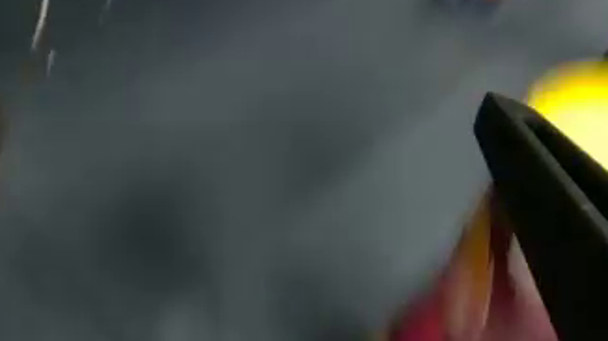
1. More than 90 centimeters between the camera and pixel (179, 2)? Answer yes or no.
no
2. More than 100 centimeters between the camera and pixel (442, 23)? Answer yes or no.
no
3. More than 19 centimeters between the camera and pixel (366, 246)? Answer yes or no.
yes
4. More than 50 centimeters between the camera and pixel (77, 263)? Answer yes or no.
no
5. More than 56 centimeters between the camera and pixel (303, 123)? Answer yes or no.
no
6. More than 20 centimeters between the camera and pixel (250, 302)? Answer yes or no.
yes
